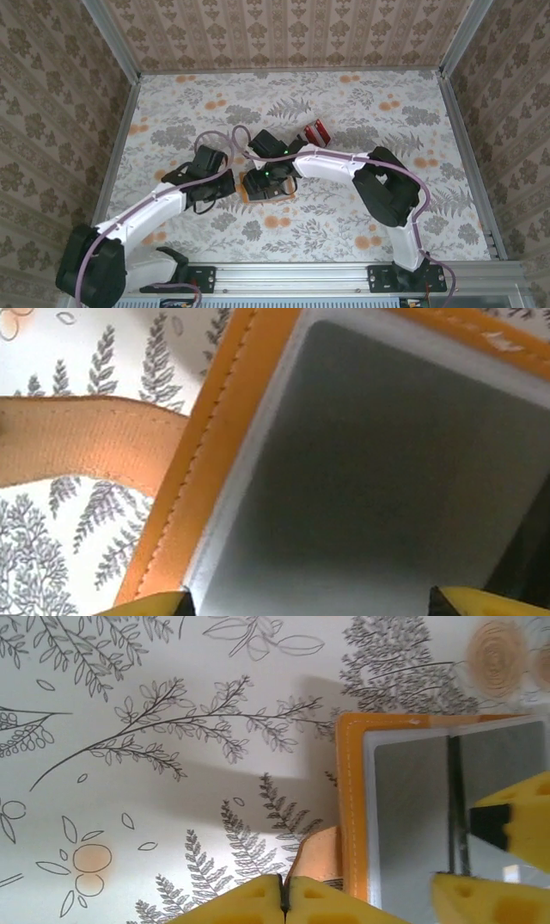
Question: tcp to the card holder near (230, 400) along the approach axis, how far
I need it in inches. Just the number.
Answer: 1.0

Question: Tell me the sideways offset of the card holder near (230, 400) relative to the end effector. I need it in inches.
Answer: left by 0.6

